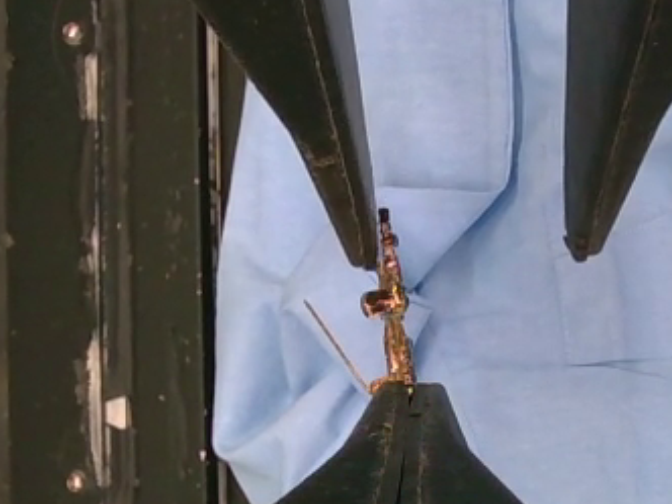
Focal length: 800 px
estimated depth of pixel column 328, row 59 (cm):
11
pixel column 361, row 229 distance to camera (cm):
14
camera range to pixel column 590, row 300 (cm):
31
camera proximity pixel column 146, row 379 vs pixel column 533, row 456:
pixel column 533, row 456
